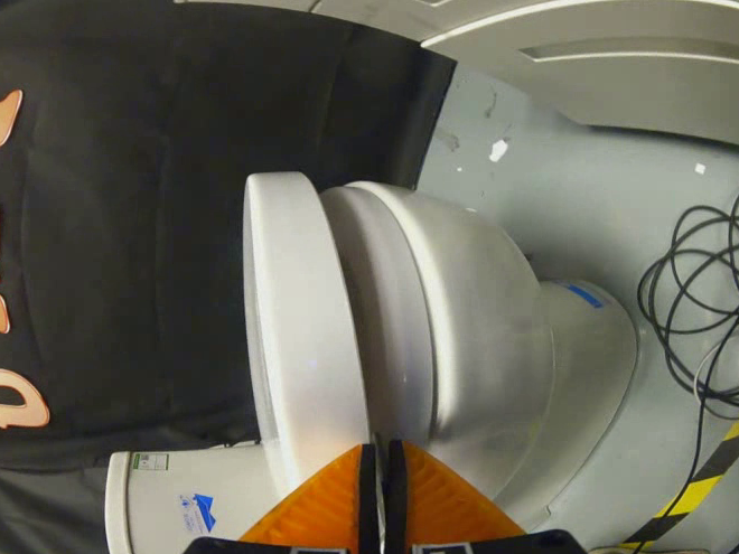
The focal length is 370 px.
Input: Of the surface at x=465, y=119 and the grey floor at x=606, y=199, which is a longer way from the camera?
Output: The surface at x=465, y=119
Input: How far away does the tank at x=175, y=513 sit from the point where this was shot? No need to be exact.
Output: 37cm
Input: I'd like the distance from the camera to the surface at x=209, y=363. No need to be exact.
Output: 113cm
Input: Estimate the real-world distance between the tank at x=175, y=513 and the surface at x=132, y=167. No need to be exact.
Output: 88cm
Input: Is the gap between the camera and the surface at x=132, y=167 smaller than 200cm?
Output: Yes
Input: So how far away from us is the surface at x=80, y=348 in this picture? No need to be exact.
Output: 86cm
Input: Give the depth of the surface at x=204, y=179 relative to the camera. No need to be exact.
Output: 88cm
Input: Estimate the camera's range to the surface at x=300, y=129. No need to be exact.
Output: 94cm
